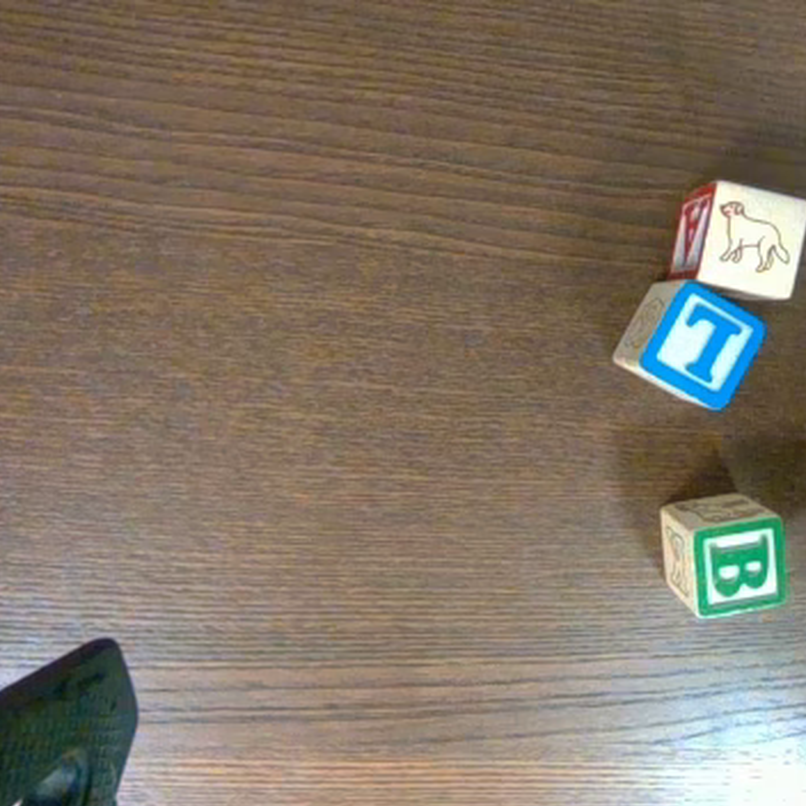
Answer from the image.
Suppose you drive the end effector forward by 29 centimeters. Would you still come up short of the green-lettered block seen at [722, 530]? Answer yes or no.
no
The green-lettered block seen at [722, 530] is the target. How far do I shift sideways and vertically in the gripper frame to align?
right: 6.8 centimeters and down: 6.2 centimeters
